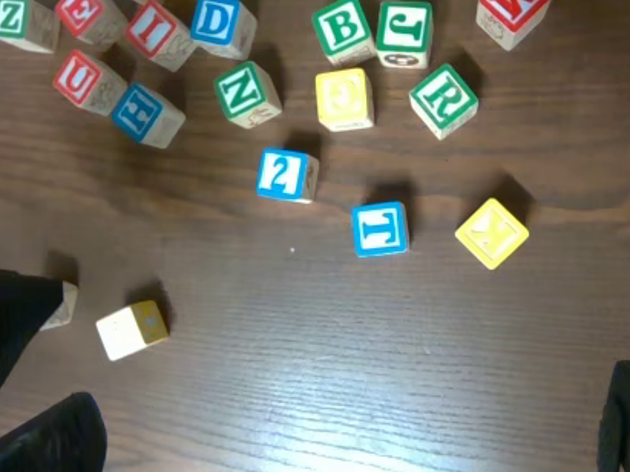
> Please verify whether the lens is less than 40 cm from the spot at pixel <615, 198>. Yes or no?
yes
> Compute the depth of the spot at pixel <569, 198> in camera coordinates.
About 29.4 cm.
> Estimate depth: the spot at pixel <491, 192>.
Maybe 30.6 cm.
> Can you measure the spot at pixel <569, 198> to the spot at pixel <615, 198>?
Close to 2.6 cm.
> Is the camera closer to the spot at pixel <121, 196> than to the spot at pixel <22, 330>? Yes or no?
no
